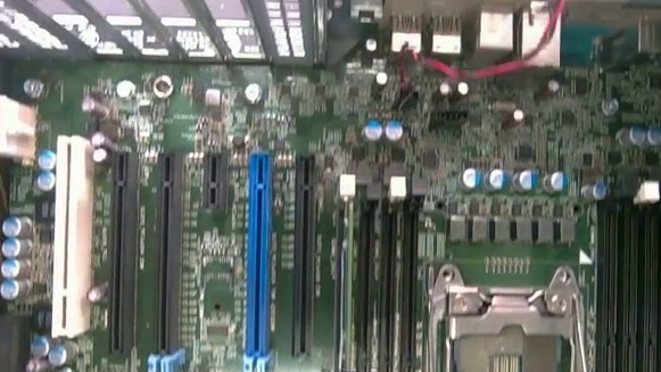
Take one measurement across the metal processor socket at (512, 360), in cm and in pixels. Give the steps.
Actual span ≈ 7.5 cm
Opposite edges: (426, 359), (586, 362)
Apparent span = √((586 − 426)² + (362 − 359)²) = 160 px
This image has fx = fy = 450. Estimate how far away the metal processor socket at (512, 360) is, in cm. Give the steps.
Distance = focal length × actual span / apparent span = 450 × 7.5 / 160 = 21.1 cm
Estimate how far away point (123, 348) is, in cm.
19.7
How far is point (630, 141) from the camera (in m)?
0.21
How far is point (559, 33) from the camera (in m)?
0.18
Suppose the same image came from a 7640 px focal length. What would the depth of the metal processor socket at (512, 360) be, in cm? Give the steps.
Distance = focal length × actual span / apparent span = 7640 × 7.5 / 160 = 358.1 cm
